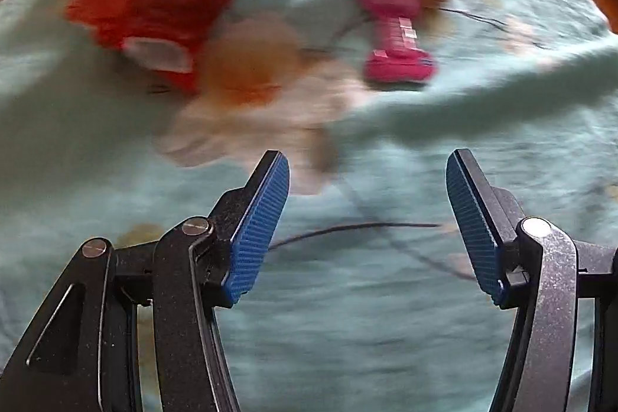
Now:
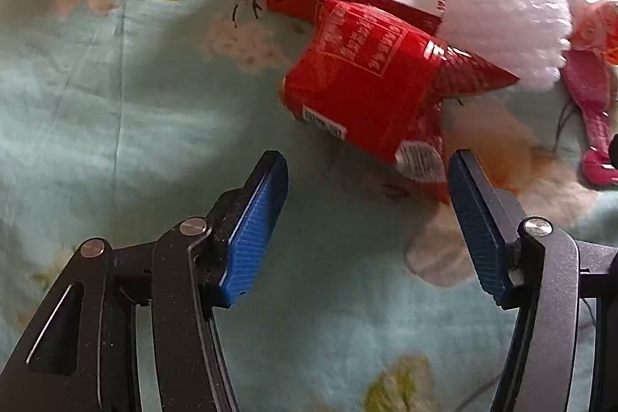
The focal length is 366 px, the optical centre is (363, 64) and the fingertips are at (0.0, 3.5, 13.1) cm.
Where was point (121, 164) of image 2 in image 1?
out of view
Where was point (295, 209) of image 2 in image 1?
[84, 105]
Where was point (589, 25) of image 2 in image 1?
out of view
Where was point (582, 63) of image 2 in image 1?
out of view
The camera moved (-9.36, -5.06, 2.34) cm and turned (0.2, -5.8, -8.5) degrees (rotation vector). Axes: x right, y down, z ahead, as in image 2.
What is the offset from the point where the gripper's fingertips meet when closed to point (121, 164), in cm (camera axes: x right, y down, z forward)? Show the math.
Same point in image 1: out of view, so can't triangulate
Depth by eye ≈ 11.2 cm
Right of the camera ≈ -9.1 cm
Down from the camera ≈ 3.8 cm
Offset = (right, down, depth) - fingertips = (-9.1, 3.8, 11.2) - (0.0, 3.5, 13.1) = (-9.1, 0.3, -1.9) cm
Between the fingers? no
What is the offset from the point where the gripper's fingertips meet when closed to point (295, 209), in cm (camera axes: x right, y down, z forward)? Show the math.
Same point in image 1: (84, 105)
Lens distortion: too large to triangulate
Depth by eye ≈ 12.2 cm
Right of the camera ≈ -2.4 cm
Down from the camera ≈ 5.2 cm
Offset = (right, down, depth) - fingertips = (-2.4, 5.2, 12.2) - (0.0, 3.5, 13.1) = (-2.4, 1.7, -0.9) cm
Between the fingers? maybe
